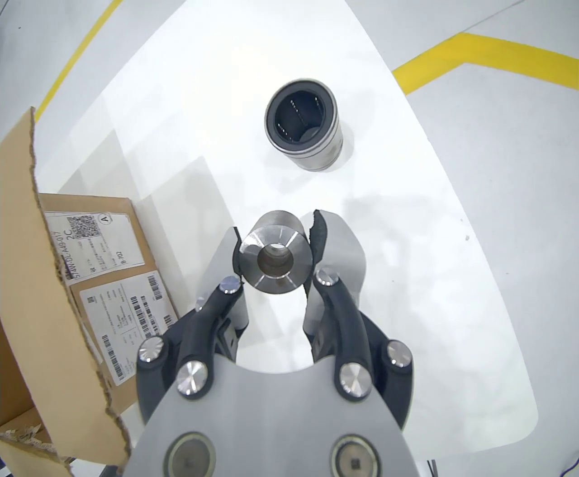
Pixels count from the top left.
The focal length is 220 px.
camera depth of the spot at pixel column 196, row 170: 261 mm
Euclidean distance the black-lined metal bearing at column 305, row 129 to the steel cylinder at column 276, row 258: 151 mm
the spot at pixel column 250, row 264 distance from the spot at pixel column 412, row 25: 1034 mm
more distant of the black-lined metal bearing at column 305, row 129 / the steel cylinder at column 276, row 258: the black-lined metal bearing
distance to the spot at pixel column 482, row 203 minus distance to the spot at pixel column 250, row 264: 526 mm
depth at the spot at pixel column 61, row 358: 102 mm
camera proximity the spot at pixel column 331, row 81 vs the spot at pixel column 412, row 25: the spot at pixel column 331, row 81
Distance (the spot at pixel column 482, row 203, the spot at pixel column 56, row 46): 2951 mm
